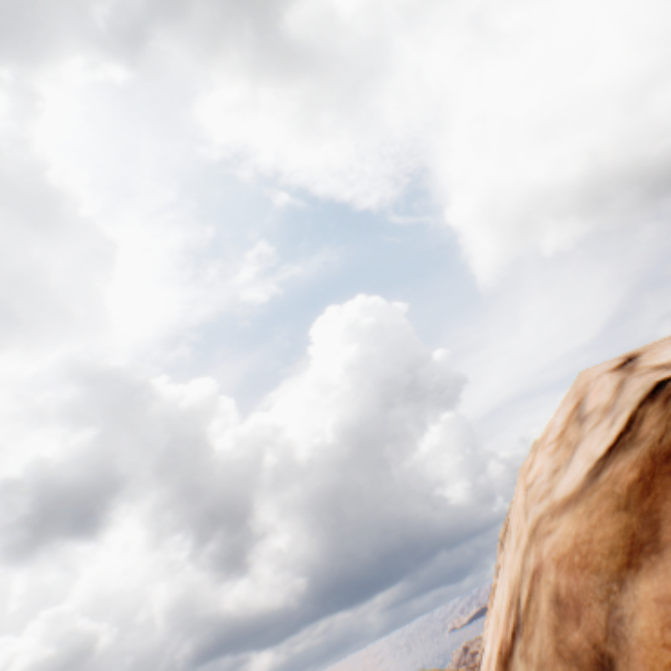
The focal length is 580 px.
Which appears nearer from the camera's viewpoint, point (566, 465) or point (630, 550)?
point (630, 550)

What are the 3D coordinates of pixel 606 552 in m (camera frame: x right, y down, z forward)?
(1.02, 0.80, 2.14)

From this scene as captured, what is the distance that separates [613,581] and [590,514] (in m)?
0.26

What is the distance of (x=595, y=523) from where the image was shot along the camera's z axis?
2.22 metres

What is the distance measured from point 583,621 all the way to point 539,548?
0.46 metres

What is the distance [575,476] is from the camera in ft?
8.69

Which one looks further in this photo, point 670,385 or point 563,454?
point 563,454

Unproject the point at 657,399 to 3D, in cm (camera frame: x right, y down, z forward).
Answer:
(137, 27, 234)

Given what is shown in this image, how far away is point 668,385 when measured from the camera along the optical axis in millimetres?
2328

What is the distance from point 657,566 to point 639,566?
0.07 m

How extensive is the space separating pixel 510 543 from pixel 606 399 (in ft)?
3.64

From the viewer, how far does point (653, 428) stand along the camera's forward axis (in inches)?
86.7

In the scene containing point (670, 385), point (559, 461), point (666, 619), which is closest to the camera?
point (666, 619)

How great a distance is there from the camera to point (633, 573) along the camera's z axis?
2019mm

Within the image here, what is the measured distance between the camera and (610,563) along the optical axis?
2.11m

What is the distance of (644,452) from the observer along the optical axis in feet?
7.06

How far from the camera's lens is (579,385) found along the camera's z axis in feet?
11.6

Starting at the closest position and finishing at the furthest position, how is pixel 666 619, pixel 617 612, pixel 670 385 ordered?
1. pixel 666 619
2. pixel 617 612
3. pixel 670 385

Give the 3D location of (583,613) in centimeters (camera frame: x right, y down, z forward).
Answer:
(93, 102, 216)

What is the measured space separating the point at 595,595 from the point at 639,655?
233mm

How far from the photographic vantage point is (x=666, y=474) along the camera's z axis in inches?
80.1

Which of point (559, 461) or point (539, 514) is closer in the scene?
point (539, 514)

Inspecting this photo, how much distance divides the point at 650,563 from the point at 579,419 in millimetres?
1208
